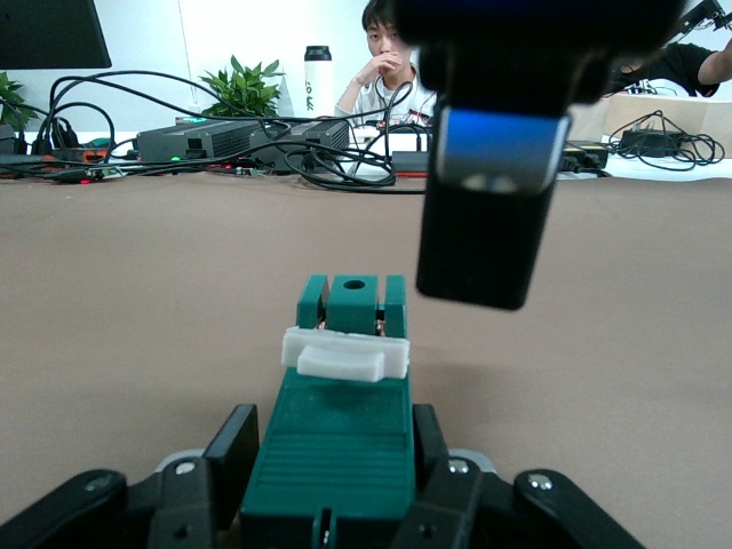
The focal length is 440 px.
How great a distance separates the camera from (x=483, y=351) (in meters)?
0.22

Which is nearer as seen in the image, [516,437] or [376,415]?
[376,415]

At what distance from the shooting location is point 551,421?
0.566ft

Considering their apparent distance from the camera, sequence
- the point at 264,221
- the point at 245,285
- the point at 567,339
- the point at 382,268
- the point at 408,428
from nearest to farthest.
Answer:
1. the point at 408,428
2. the point at 567,339
3. the point at 245,285
4. the point at 382,268
5. the point at 264,221

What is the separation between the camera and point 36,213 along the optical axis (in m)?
0.46

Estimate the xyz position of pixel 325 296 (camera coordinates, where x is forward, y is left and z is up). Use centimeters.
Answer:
(17.9, 1.8, -0.7)

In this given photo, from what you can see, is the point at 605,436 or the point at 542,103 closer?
the point at 542,103

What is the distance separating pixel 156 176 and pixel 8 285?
1.181ft

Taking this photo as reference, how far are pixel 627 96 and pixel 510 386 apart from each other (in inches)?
36.38

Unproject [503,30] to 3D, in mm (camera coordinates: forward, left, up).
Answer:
(98, -30, 55)

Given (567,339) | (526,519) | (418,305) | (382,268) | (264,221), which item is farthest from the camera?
(264,221)

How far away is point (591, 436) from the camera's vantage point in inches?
6.48

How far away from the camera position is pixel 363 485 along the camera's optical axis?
0.11 m

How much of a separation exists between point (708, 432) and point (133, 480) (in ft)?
0.69

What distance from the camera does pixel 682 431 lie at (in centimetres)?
16.7

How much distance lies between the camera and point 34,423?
17.5cm

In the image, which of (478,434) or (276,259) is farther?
(276,259)

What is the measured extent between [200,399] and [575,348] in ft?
0.58

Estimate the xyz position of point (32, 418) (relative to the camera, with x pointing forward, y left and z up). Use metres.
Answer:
(0.177, 0.136, -0.056)

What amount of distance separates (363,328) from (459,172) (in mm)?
69

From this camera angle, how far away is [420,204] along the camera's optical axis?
471 millimetres

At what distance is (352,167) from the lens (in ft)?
2.01

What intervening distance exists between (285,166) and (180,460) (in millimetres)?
544
